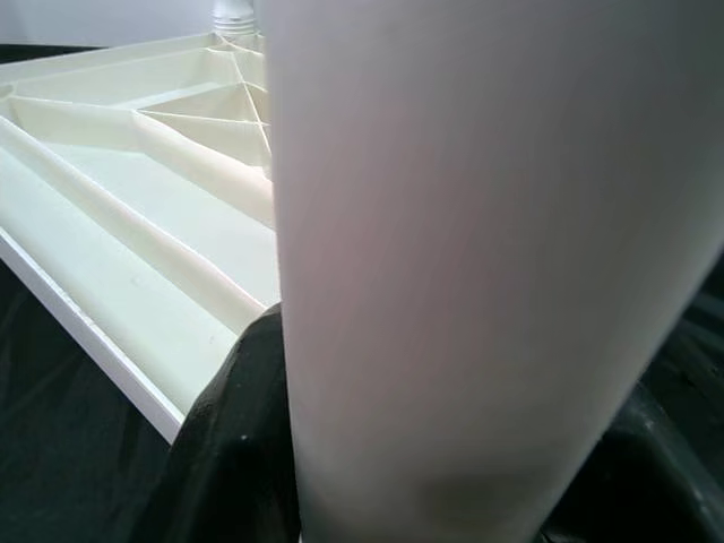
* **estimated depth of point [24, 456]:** 7 inches
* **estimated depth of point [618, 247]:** 2 inches
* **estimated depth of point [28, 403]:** 7 inches
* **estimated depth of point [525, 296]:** 2 inches
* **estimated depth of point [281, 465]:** 2 inches
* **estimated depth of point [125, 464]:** 7 inches
